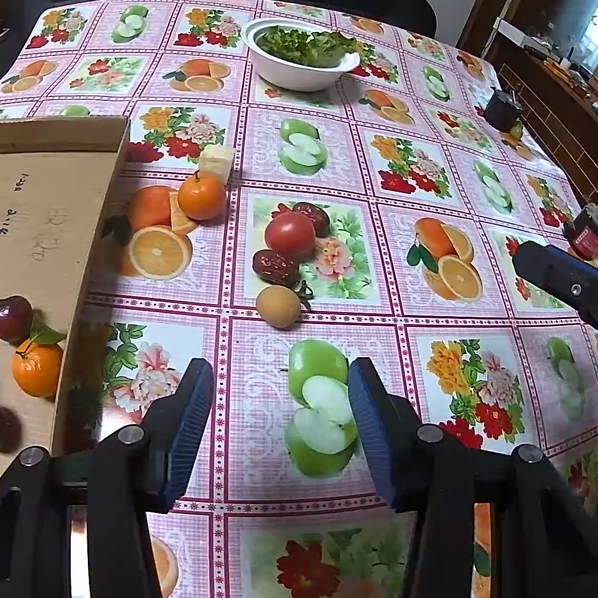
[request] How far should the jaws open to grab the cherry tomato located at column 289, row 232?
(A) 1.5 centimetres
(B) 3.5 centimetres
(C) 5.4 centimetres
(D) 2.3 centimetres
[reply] B
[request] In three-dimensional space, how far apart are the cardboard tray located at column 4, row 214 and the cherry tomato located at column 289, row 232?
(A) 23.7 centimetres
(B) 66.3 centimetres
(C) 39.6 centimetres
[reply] A
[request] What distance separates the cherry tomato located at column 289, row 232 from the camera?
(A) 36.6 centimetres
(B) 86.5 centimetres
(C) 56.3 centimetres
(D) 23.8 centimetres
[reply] D
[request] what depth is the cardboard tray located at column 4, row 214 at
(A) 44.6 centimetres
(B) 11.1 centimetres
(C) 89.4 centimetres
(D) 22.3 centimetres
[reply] D
